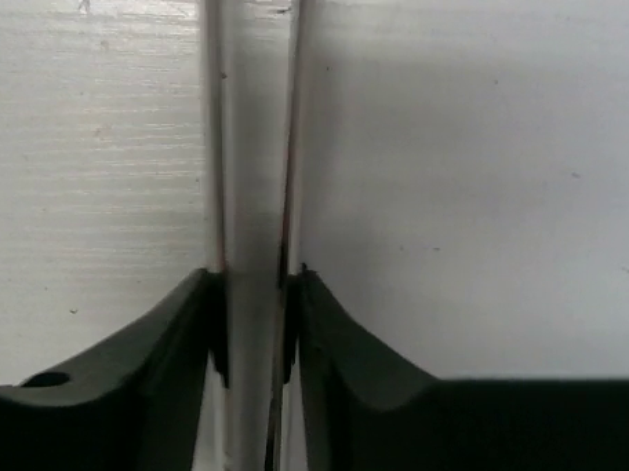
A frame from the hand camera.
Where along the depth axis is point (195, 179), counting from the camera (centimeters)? ~13.9 cm
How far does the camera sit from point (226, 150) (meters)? ~0.137 m
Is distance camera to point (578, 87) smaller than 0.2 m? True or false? True
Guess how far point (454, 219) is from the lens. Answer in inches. ~5.7 in
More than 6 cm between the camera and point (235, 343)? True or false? True
